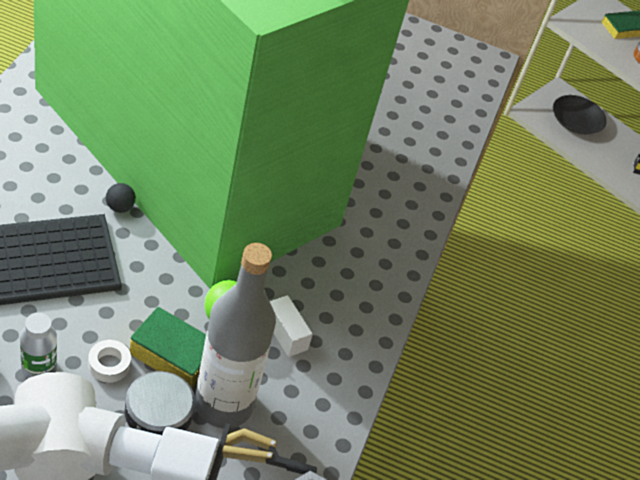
So which is further, the ball at (120, 197) or the bottle at (237, 345)?
the ball
So which is further, the spot at (85, 263) or the spot at (585, 245)?
the spot at (585, 245)
how far away is the sponge at (169, 345) from the camera in this shot
I need it in metres.
1.38 m
